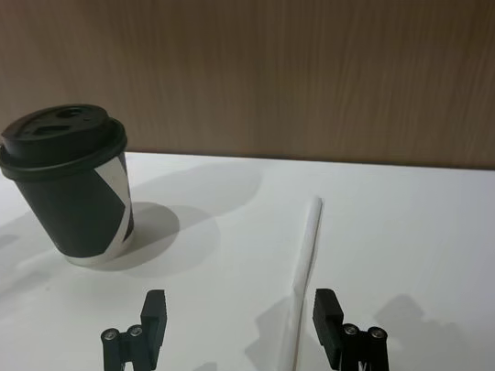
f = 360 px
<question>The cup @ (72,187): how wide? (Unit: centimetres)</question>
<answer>Approximately 7.3 centimetres.</answer>
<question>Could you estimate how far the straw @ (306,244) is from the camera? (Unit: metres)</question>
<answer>0.295 metres.</answer>
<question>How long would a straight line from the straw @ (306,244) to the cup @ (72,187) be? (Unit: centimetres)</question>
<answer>About 18.3 centimetres, straight-line.</answer>
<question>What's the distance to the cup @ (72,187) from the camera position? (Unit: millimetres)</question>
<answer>About 238 millimetres.</answer>
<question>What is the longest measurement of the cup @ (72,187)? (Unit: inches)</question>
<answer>Roughly 4.7 inches.</answer>
